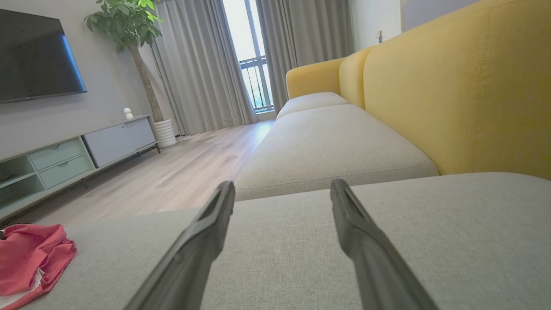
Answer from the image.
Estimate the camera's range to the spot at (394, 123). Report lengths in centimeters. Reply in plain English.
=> Relative to the camera, the spot at (394, 123) sits at a depth of 92.4 cm.
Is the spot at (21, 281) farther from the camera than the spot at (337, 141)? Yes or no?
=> No.
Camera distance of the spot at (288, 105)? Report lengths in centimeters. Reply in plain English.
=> The spot at (288, 105) lies at roughly 220.2 cm from the camera.
